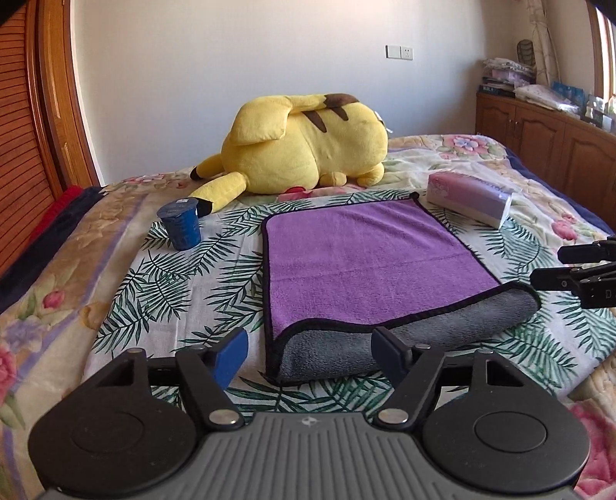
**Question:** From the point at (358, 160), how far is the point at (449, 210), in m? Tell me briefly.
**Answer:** Estimated: 0.234 m.

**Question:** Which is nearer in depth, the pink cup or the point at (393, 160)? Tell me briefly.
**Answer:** I don't see a pink cup.

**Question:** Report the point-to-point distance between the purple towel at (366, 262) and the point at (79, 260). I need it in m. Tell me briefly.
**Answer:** That's roughly 0.493 m.

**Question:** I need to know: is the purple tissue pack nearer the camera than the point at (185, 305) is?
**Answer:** no

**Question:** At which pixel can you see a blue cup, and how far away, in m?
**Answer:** (181, 223), 0.382 m

